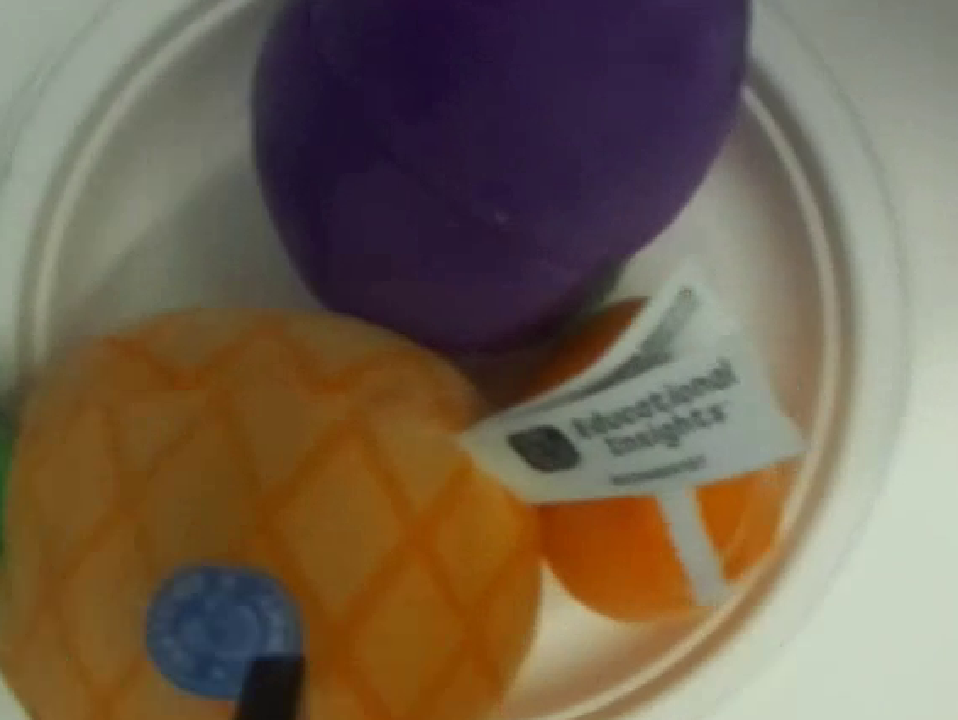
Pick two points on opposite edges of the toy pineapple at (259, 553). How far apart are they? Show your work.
Actual size: about 9.1 cm
Edges: (6, 505), (537, 606)
Size in the image = sqrt((537 - 6)^2 + (606 - 505)^2) = 541 px
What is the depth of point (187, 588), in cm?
18.4
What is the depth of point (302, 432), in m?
0.188
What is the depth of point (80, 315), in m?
0.252
